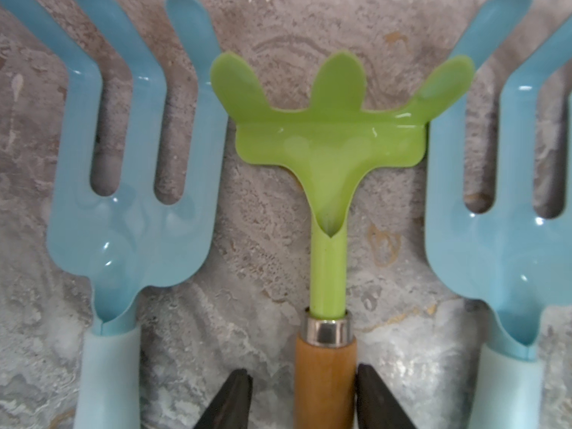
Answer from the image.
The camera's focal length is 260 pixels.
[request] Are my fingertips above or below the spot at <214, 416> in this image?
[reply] above
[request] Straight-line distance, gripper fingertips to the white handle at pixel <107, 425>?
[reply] 7.2 cm
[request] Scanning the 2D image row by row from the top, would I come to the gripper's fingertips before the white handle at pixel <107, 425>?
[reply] yes
